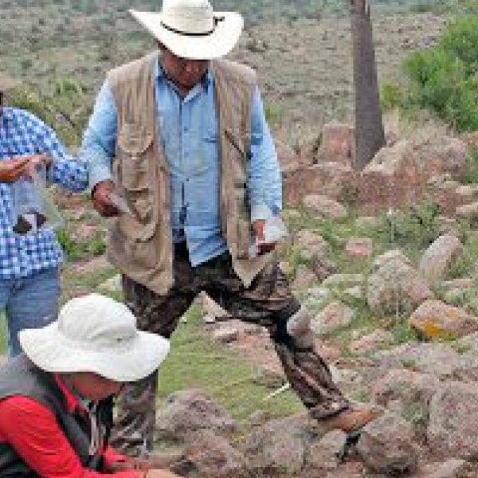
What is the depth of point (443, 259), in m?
7.645
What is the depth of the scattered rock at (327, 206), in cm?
996.9
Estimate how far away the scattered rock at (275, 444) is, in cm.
469.1
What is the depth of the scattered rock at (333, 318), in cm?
686.7
